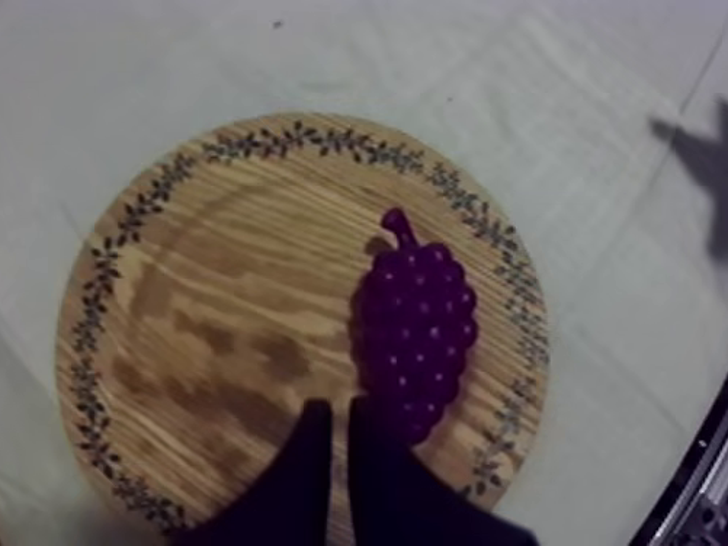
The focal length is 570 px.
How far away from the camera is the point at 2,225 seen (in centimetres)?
37.6

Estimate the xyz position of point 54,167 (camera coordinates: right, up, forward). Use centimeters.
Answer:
(-24.4, 8.5, 39.2)

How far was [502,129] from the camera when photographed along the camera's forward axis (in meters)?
0.404

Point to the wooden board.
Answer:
(202, 334)

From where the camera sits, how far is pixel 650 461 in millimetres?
325

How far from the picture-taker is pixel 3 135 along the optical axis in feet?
1.278

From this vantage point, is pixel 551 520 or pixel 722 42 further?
pixel 722 42

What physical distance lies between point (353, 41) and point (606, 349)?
303 mm

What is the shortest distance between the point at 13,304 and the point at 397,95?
33.3 centimetres

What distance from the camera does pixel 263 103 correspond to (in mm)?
409

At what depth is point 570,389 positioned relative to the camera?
1.128 feet

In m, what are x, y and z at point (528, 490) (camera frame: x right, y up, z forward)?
(0.105, -0.136, 0.325)

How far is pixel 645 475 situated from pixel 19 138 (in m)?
0.536

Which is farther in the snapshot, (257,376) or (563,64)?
(563,64)

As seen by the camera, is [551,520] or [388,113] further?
[388,113]

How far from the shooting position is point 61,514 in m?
0.312

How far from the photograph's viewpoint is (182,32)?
42.7 centimetres

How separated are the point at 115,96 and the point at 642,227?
422 millimetres
